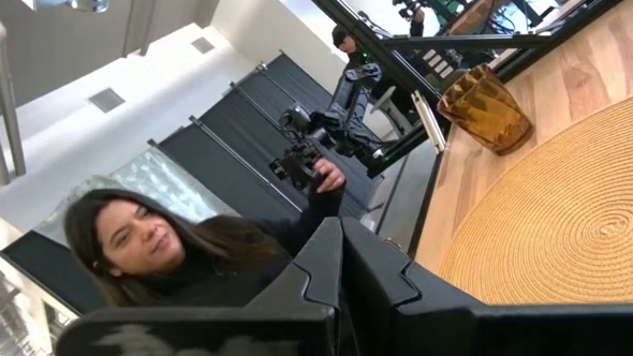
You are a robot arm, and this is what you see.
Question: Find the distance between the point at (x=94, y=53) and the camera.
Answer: I'd estimate 120 in.

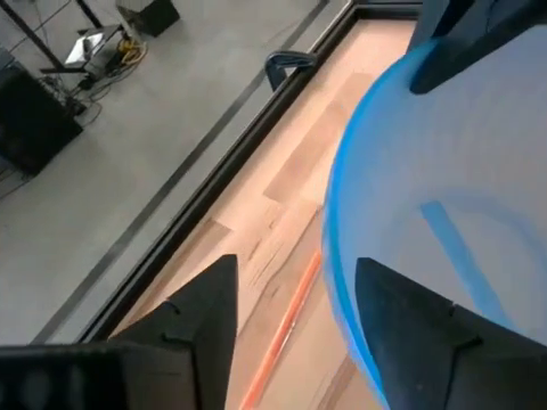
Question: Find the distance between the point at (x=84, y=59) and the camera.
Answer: I'd estimate 105 in.

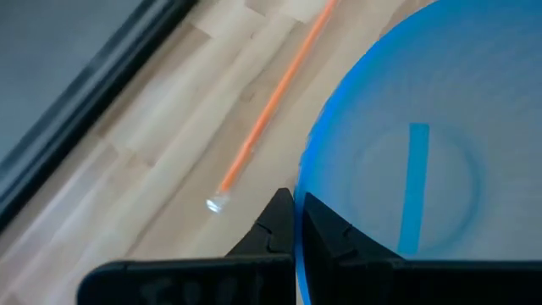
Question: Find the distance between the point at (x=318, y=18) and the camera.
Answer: I'd estimate 12 in.

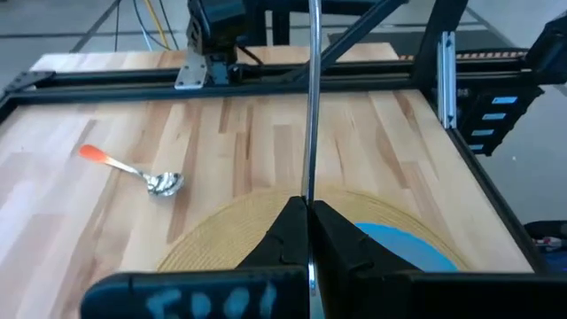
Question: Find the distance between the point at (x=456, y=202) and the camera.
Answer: I'd estimate 14 in.

